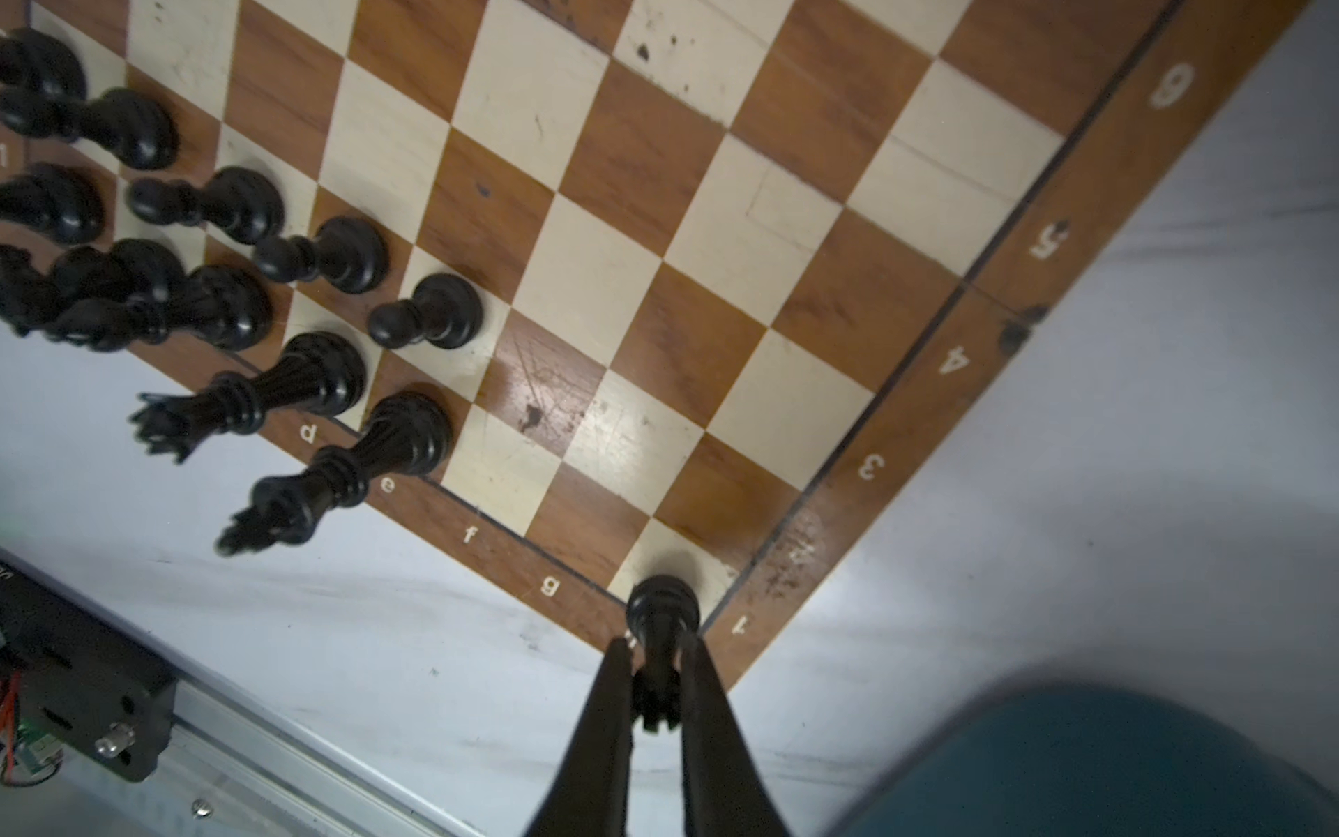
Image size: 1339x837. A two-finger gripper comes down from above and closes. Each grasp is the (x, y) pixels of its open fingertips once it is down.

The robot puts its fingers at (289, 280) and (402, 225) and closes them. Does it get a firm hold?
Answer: Yes

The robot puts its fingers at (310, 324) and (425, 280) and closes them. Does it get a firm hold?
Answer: No

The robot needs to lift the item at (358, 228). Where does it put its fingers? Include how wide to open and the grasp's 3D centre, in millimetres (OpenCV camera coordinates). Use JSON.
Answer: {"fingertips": [[315, 307], [377, 205]], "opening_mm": 29, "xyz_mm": [-68, -28, 103]}

